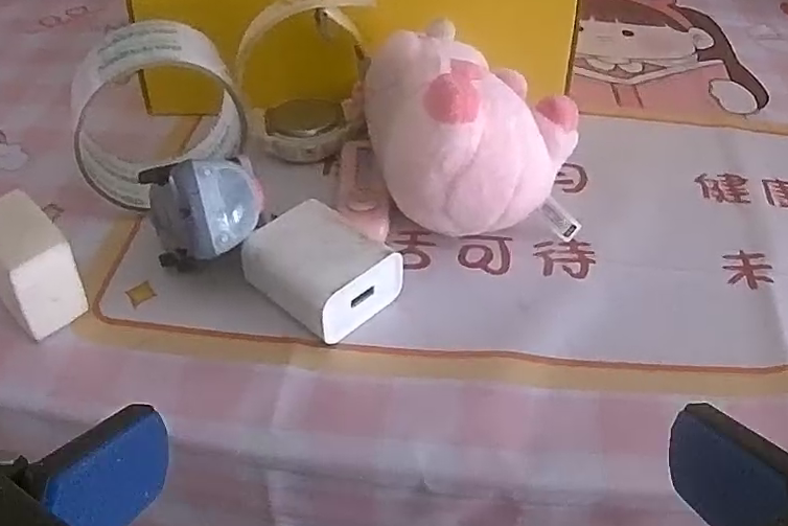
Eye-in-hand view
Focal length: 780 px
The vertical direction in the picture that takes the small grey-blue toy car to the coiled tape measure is up.
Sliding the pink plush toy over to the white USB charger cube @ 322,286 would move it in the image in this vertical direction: down.
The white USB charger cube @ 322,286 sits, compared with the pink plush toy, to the left in the photo.
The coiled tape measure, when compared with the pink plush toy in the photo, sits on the left.
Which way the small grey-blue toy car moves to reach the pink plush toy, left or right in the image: right.
